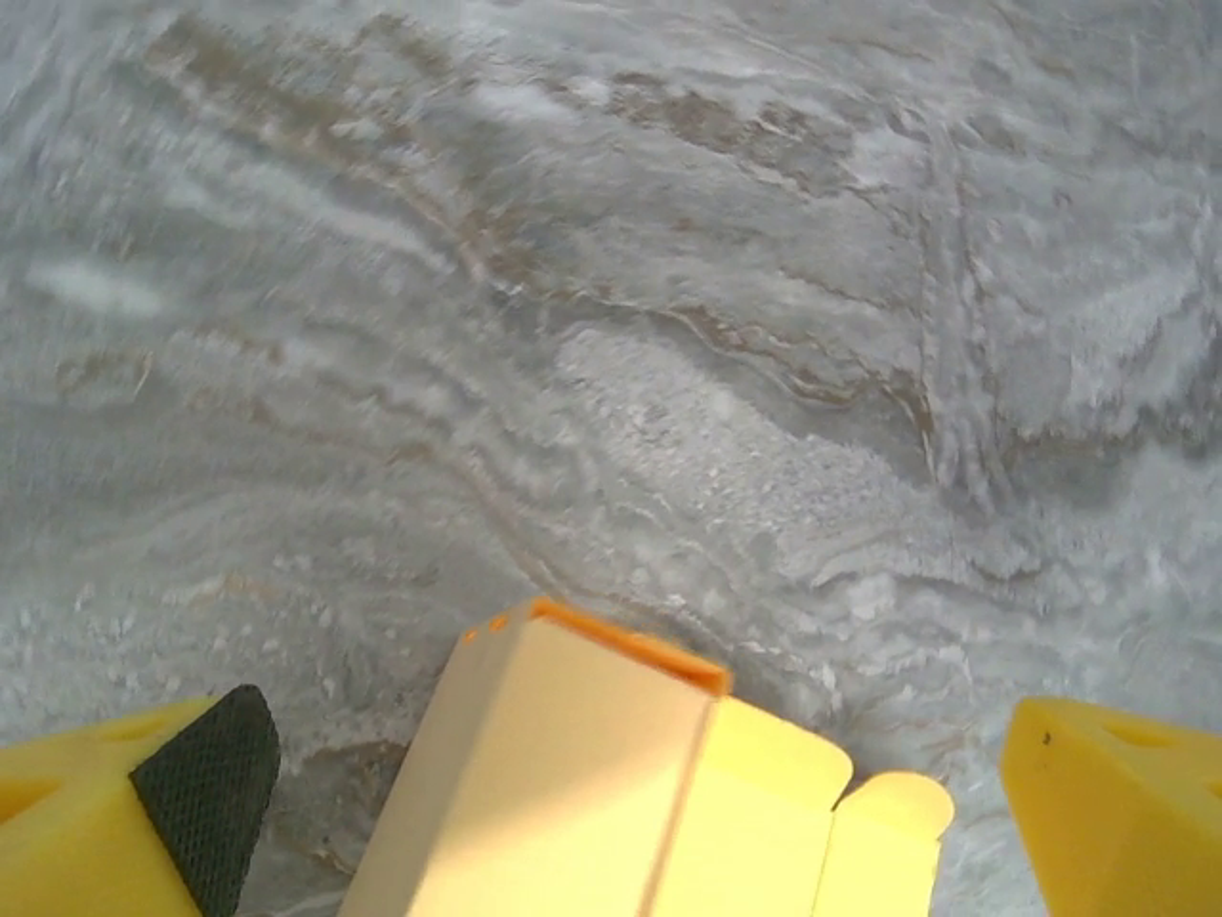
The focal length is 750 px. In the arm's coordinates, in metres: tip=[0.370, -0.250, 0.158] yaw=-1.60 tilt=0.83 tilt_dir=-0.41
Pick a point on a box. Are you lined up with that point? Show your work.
Box: pixel (571, 784)
Spot straight below the gripper: (548, 731)
Error right in the picture ~ 0.005 m
Error up in the picture ~ -0.008 m
Picture right, in the arm's axes = (cos(yaw), sin(yaw)) = (cos(-1.60), sin(-1.60)) = (-0.029, -1.000)
Picture up, in the arm's axes = (-sin(yaw), cos(yaw)) = (1.000, -0.029)
Move = error right * picture right + error up * picture up = 0.005 * (-0.029, -1.000) + (-0.008) * (1.000, -0.029) = (-0.008, -0.005) m
Goal = tip + move = (0.370, -0.250) + (-0.008, -0.005) = (0.362, -0.255) m
Distance to move = sqrt((-0.008)**2 + (-0.005)**2) = 0.009 m
Lined up (within 0.02 m)? 0.009 < 0.02, so yes
